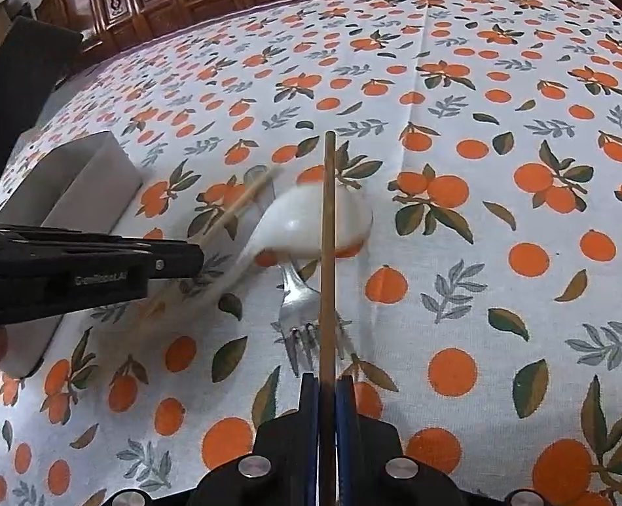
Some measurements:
The orange-print clothed table at (558, 63) is it farther from camera than the dark chopstick at (327, 253)? Write 1 for yes and 0 for no.
Answer: 1
The point at (581, 19) is it farther from camera than the point at (529, 325)? Write 1 for yes and 0 for no.
Answer: 1
The point at (542, 339) is it farther from camera than the point at (63, 425)? Write 1 for yes and 0 for no.
Answer: 0
Report the depth value at the point at (215, 368). I need it in mm. A rough figure will do.
Answer: 189 mm.
